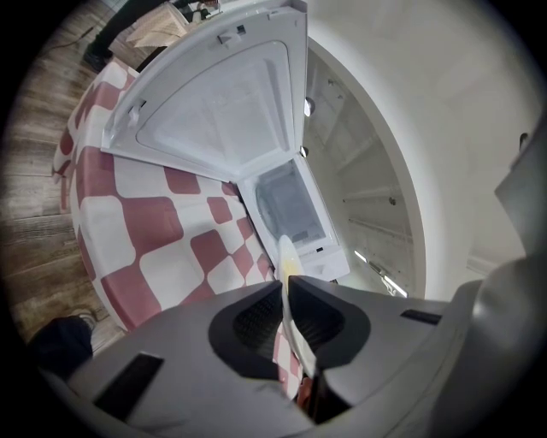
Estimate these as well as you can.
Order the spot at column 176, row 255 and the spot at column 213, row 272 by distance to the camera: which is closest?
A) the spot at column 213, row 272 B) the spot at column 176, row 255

B) the spot at column 176, row 255

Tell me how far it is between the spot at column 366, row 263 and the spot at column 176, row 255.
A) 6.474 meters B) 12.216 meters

A) 6.474 meters

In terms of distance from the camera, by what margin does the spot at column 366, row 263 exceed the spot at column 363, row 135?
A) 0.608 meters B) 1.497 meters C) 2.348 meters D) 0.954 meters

C) 2.348 meters

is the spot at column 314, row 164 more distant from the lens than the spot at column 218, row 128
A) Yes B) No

A) Yes

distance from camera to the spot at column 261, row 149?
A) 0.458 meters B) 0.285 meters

B) 0.285 meters

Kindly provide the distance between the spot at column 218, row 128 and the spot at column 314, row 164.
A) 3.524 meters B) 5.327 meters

B) 5.327 meters

